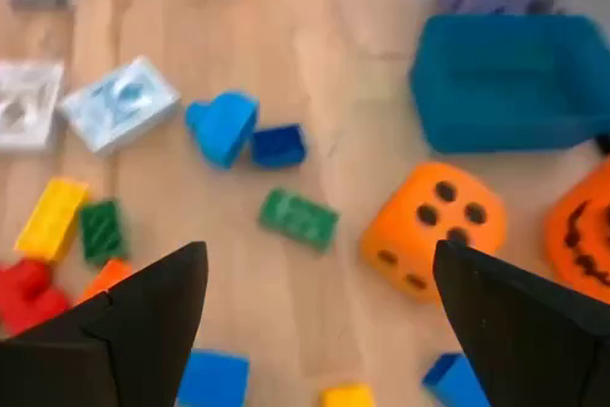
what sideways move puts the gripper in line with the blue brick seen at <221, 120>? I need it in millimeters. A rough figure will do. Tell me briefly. 65 millimetres left or so.
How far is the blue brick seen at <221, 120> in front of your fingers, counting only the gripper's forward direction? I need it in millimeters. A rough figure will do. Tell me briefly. About 256 millimetres.
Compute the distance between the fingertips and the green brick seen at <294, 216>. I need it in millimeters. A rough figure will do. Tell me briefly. It's 223 millimetres.
